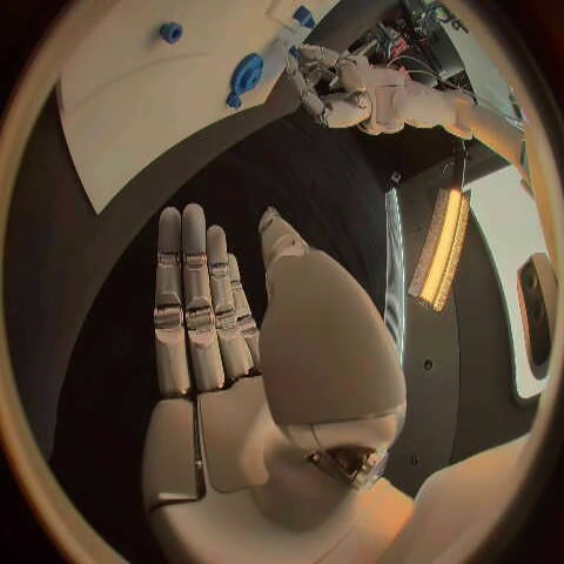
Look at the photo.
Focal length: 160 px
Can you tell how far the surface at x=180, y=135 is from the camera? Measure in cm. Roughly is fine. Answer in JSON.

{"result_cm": 16}

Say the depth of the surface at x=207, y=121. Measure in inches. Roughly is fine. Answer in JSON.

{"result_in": 7}

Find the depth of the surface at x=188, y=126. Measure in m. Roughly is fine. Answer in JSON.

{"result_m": 0.16}

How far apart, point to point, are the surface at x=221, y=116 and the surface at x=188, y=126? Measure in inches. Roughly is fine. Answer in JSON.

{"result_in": 3}

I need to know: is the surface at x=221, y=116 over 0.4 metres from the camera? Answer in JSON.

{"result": false}

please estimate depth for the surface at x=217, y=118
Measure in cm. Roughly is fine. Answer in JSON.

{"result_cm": 20}

